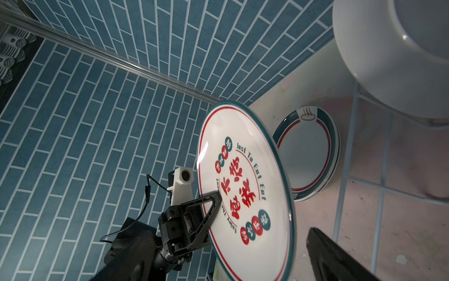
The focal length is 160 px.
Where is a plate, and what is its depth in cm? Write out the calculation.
Pixel: (306, 137)
Edges: (297, 109), (323, 187)
Apparent size = sqrt((323 - 297)**2 + (187 - 109)**2) = 82 px
Actual size ~ 18.0 cm
Distance from the camera = focal length * actual size / apparent size = 160 * 18.0 / 82 = 35.1 cm
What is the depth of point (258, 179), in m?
0.155
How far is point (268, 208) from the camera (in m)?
0.145
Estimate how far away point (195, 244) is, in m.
0.229
